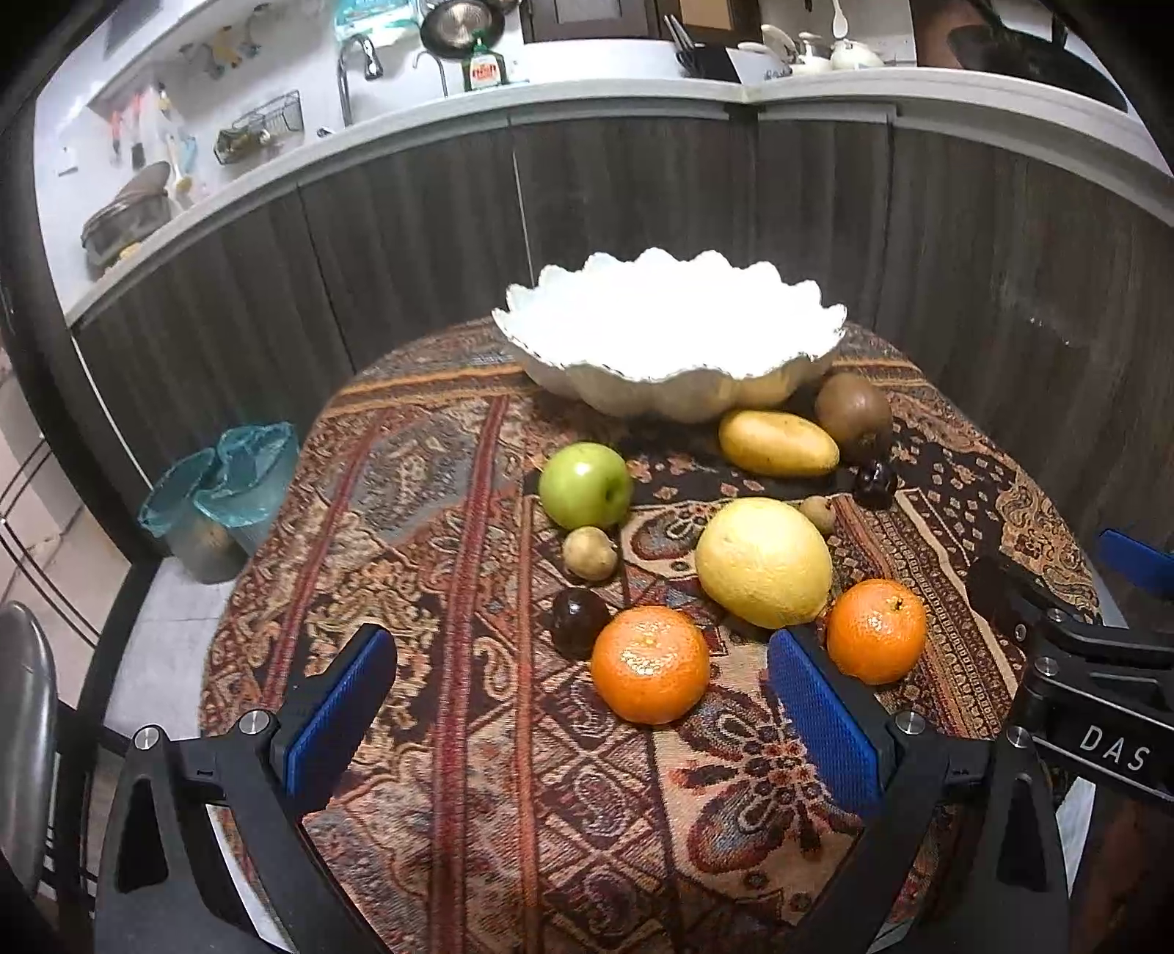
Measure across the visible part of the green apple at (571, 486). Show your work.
Physical size ≈ 5.0 cm
Edge pixels: (537, 486), (633, 486)
Size in pixels = 633 - 537 = 96 px
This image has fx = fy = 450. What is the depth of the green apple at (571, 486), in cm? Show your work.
Distance = focal length · physical size / size in pixels = 450 · 5.0 / 96 = 23.4 cm
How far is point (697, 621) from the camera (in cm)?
19.6
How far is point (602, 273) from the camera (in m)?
0.434
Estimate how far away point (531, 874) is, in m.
0.120
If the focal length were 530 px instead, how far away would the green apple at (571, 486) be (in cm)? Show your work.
Distance = focal length · physical size / size in pixels = 530 · 5.0 / 96 = 27.6 cm
